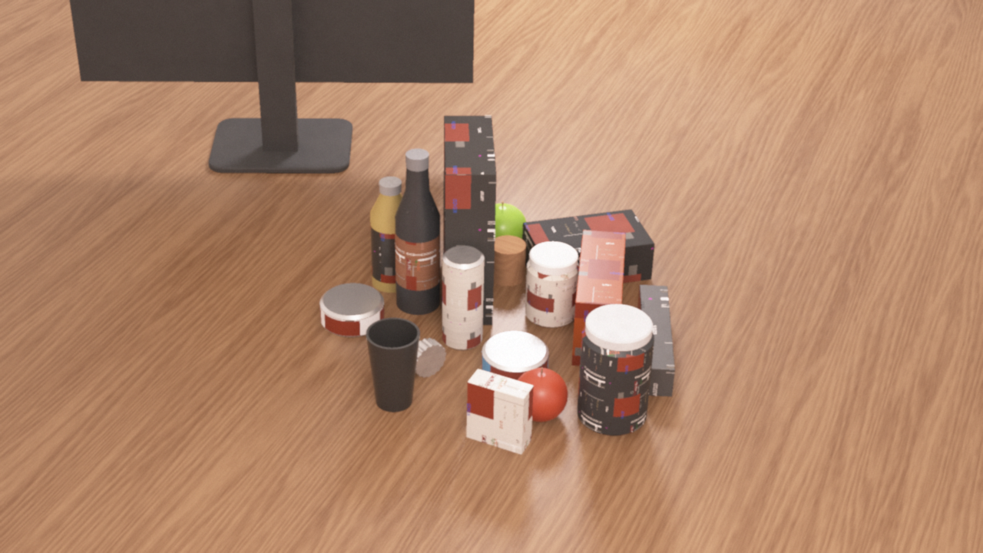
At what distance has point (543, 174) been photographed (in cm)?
237.3

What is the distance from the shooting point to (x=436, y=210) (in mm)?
1984

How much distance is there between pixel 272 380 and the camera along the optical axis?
1.919 metres

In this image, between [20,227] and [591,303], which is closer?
[591,303]

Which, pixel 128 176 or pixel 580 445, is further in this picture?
pixel 128 176

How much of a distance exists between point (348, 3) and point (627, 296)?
0.630 meters

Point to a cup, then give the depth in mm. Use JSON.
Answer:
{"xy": [393, 362], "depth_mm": 1819}

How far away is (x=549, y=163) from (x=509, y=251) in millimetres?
357

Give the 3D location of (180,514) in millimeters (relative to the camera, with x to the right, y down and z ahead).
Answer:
(-351, 269, 1709)

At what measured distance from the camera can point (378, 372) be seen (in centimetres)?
183.5

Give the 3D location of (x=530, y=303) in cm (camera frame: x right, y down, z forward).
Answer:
(5.2, 3.6, 201.8)

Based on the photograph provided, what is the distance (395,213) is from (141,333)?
37.1cm

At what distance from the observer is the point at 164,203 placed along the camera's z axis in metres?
2.275

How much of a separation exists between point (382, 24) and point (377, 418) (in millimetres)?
719

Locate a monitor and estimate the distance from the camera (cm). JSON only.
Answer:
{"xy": [276, 61], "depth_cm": 231.1}

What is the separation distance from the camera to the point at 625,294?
2099mm

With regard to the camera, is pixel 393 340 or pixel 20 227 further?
pixel 20 227

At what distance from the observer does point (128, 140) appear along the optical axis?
7.997 feet

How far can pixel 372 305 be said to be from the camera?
78.82 inches
